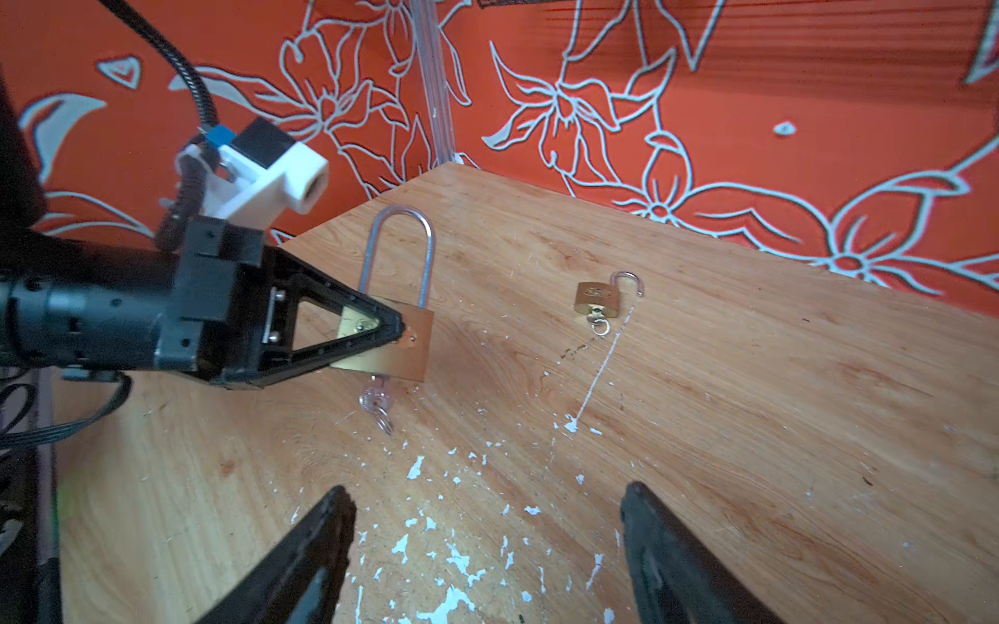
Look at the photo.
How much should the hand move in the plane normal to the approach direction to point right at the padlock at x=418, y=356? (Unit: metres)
left 0.042 metres, then down 0.044 metres
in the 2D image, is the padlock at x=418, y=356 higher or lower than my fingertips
higher
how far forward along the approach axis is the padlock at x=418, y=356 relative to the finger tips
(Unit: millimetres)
roughly 125 millimetres
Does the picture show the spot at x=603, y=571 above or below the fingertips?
below
